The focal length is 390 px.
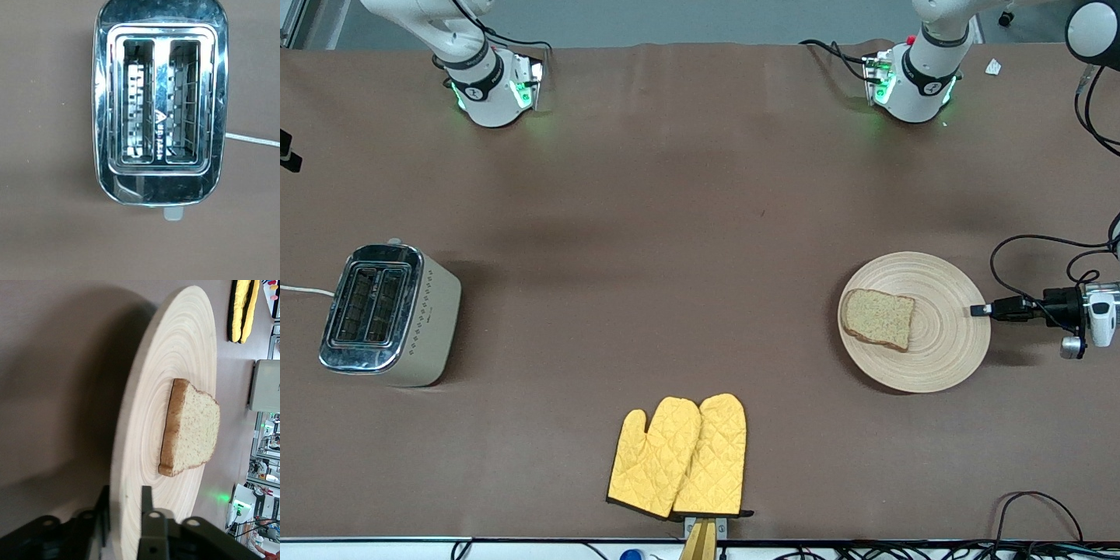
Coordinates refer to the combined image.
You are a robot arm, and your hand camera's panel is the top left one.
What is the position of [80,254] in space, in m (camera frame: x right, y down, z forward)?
(-0.101, 0.196, 0.644)

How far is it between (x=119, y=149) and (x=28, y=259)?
0.32m

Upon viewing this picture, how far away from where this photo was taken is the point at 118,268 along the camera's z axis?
0.65 metres

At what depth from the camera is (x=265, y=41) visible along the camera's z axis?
0.63 m

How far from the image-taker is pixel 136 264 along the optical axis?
650 mm

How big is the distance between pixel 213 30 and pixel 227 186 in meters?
0.29

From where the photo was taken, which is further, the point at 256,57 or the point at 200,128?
the point at 256,57

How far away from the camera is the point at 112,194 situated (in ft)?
1.52

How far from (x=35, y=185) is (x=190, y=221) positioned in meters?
0.27

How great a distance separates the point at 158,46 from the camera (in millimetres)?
450

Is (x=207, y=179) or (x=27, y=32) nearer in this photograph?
(x=207, y=179)

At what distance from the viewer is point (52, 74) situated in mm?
619

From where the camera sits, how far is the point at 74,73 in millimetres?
620

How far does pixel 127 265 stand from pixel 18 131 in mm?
288

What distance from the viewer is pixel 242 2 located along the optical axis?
62.0 centimetres

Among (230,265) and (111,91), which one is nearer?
(111,91)

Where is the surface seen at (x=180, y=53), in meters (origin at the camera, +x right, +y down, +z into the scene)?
(0.047, -0.101, 0.478)
